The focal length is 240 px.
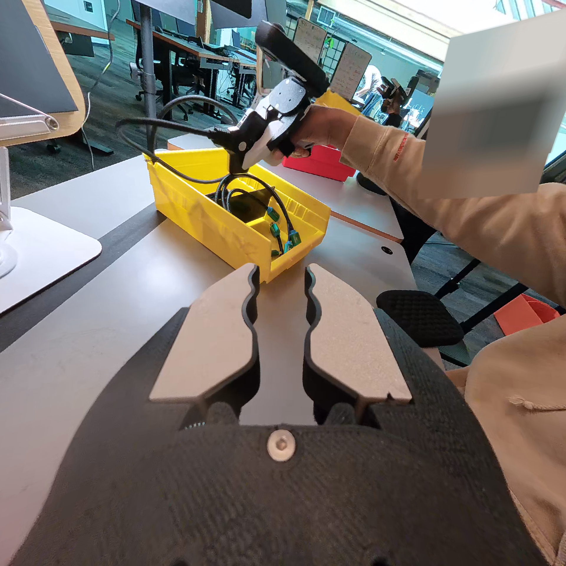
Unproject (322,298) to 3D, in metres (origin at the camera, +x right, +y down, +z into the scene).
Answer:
(0.016, 0.006, 0.099)

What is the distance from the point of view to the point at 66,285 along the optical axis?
0.996 feet

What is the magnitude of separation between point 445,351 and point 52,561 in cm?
61.2

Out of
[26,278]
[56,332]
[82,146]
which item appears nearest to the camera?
[56,332]

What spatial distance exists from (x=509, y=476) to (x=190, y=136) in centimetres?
102.3

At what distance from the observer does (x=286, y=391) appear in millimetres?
296

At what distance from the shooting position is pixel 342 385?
66 mm

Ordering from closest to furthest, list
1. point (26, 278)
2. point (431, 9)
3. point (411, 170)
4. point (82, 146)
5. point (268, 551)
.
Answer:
point (268, 551) → point (26, 278) → point (411, 170) → point (82, 146) → point (431, 9)

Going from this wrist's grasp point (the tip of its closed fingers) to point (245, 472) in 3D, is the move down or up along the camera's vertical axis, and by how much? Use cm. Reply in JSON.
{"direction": "down", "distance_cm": 4.6}

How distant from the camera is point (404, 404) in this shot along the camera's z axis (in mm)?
62

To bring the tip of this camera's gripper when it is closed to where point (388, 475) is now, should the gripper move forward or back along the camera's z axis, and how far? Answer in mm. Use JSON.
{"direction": "back", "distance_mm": 99}

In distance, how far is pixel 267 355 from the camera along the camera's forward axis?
32.3 cm

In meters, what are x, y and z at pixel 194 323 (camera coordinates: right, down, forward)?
(-0.032, 0.015, 0.086)

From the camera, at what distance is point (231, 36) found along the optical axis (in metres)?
3.781

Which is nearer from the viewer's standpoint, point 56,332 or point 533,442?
point 56,332

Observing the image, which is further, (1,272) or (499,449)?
(499,449)

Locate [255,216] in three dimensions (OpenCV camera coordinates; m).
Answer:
(-0.063, -0.149, 0.533)

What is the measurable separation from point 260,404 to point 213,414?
243mm

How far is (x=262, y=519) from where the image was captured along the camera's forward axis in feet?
0.132

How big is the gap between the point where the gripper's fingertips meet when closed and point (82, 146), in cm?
260.3

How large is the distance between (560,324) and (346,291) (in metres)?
0.416

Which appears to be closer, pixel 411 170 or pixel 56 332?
pixel 56 332

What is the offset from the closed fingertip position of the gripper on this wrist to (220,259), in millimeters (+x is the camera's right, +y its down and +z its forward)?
(-112, -32, 282)

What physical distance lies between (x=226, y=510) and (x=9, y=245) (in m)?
0.448

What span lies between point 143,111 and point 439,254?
3.843 m

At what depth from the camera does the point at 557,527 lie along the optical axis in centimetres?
24.8

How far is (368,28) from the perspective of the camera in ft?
15.118
